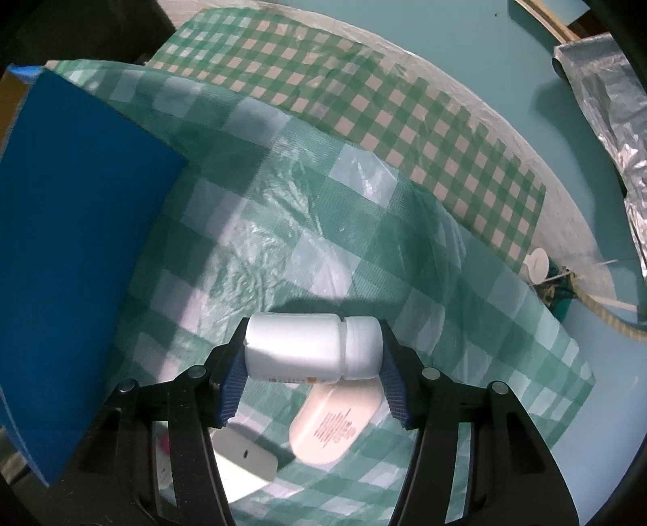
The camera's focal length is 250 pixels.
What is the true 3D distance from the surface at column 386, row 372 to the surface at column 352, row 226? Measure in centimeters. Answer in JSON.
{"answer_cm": 7.6}
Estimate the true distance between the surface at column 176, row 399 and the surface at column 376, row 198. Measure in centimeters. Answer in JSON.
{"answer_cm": 12.8}
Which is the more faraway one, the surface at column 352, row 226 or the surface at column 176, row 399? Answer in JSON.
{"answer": "surface at column 352, row 226"}
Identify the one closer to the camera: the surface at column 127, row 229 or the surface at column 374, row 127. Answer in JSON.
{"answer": "surface at column 127, row 229"}
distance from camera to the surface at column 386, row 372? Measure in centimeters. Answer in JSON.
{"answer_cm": 8.7}
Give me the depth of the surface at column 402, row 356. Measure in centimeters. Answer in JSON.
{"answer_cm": 8.3}
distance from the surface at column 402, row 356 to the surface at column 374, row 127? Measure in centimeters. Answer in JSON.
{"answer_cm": 49.5}
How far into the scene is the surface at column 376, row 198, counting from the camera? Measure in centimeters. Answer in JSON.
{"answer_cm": 13.0}
